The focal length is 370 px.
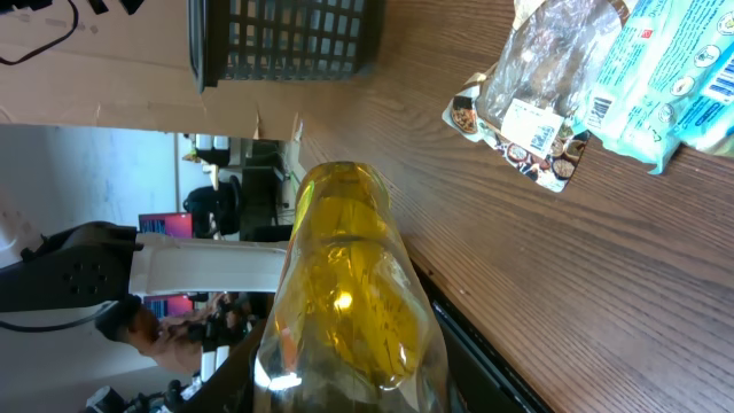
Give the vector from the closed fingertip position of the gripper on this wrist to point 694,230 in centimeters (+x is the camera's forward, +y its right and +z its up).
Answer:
(15.9, 22.8, 1.8)

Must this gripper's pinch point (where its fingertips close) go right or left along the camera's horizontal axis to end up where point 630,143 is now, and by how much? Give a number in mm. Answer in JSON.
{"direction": "right", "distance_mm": 195}

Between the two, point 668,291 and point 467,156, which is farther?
point 467,156

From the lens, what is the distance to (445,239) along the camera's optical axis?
0.488m

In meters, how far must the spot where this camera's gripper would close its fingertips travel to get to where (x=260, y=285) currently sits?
0.398

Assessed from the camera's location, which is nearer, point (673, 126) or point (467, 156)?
point (673, 126)

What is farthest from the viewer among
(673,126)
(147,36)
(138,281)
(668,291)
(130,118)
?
(130,118)

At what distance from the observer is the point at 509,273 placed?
39.5cm

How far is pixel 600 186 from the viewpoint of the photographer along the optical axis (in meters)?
0.310

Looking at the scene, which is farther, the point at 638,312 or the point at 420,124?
the point at 420,124

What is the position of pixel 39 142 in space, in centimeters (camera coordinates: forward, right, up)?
(316.9, -279.4, 53.5)

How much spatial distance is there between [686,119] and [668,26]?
71 mm

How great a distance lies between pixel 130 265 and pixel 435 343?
1.337 ft

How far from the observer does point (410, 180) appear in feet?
1.834

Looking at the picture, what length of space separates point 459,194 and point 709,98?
271 millimetres

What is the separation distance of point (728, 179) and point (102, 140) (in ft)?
13.511

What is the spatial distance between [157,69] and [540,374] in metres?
0.909

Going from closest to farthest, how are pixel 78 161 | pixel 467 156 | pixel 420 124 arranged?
pixel 467 156
pixel 420 124
pixel 78 161

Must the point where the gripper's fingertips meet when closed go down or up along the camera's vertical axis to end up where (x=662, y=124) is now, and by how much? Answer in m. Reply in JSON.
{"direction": "up", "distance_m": 0.089}

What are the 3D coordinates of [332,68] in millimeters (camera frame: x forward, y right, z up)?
(600, -51, 221)

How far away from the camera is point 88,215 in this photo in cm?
353.6

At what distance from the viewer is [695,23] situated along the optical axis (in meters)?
0.228

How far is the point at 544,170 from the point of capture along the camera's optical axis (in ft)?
1.116

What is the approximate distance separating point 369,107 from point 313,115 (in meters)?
0.293

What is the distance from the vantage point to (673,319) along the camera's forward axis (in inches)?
10.44

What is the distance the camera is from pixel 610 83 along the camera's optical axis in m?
0.274

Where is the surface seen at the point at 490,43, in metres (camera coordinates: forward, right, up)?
(0.413, 0.141, 0.181)
